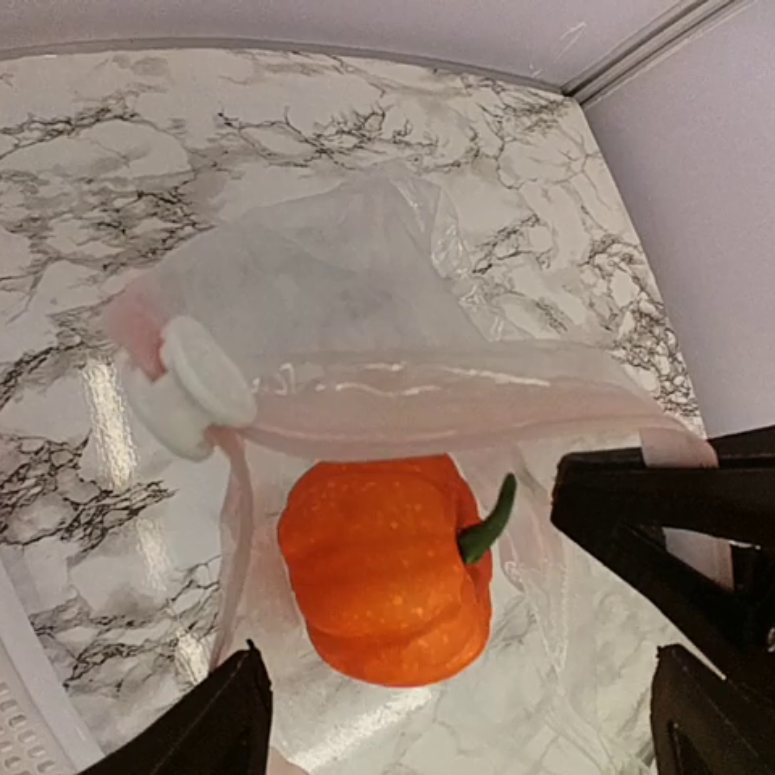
Operator: Given the green stem at (473, 540), is the white slotted basket at (33, 733) down or up from it in the picture?
Robot: down
Operator: one word, left or right: which side of the white slotted basket at (33, 733) is the green stem at (473, 540) on in the picture?
Robot: right
Operator: If the camera-carrying gripper advances 0.027 metres, do the fingertips travel past the point even with the green stem at (473, 540)? True or false?
Robot: False
